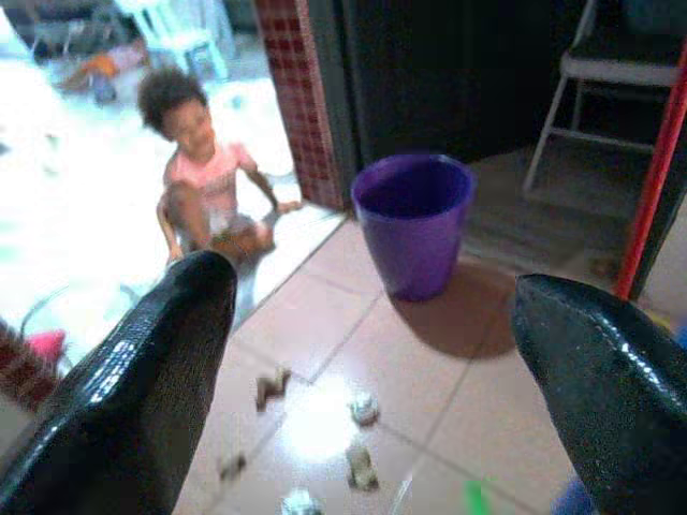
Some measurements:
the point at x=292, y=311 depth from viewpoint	110.8 cm
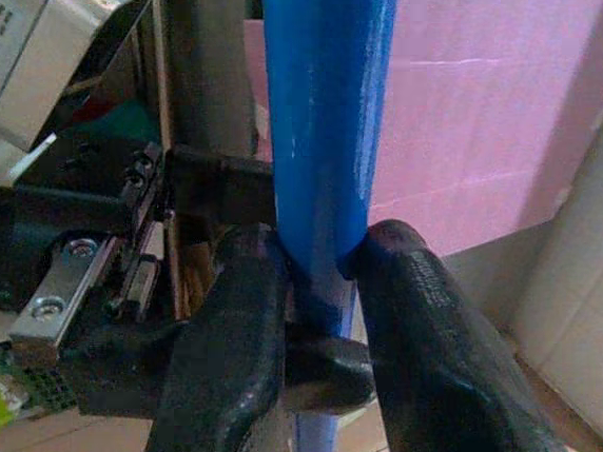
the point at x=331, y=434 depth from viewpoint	15.5 cm
